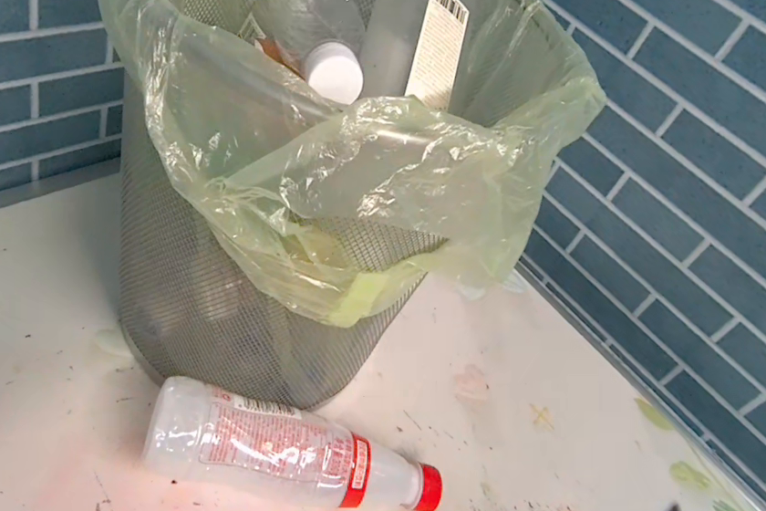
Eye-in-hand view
Q1. If you extend the line from the red cap at (x=429, y=474) through the frosted bottle at (x=276, y=451) beyond the frosted bottle at (x=276, y=451), does it keep heading left or right horizontally?
a: left b: right
A1. a

Q2. To keep a tool well away from the red cap at (x=429, y=474), on which side of the frosted bottle at (x=276, y=451) should it wait, right or left in the image?
a: left b: right
A2. a

